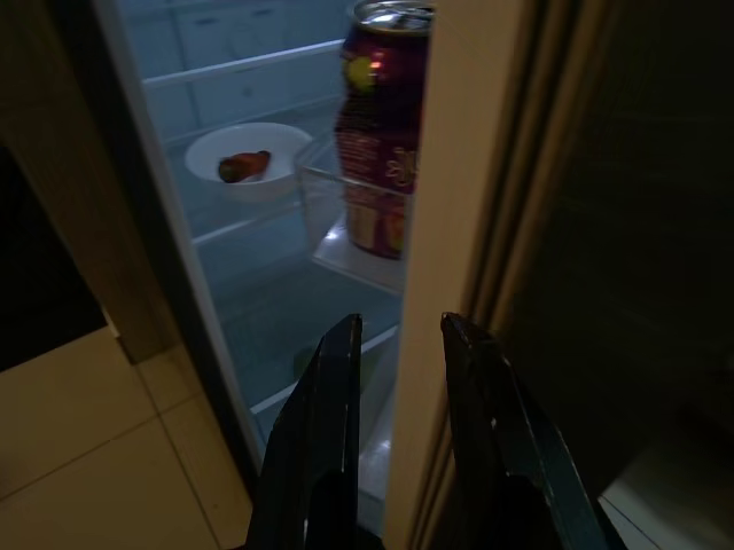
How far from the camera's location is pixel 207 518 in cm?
81.4

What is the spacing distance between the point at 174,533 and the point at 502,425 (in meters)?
0.911

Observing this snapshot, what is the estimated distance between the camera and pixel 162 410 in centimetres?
94.7

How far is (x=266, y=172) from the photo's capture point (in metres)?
0.555

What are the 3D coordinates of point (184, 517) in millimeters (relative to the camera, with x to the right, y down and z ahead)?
(-323, 428, 805)

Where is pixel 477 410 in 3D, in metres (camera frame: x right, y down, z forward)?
(0.019, 0.023, 0.079)

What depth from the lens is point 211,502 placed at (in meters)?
0.834

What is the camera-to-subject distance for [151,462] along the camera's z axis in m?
0.876

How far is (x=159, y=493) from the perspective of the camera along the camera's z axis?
2.758 feet

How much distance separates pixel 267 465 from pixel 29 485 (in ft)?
3.435

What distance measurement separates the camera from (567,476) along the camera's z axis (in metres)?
0.068

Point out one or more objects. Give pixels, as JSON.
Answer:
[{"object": "purple can", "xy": [384, 125]}]

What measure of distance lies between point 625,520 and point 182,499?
2.562 feet

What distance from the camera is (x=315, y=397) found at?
7.7 cm
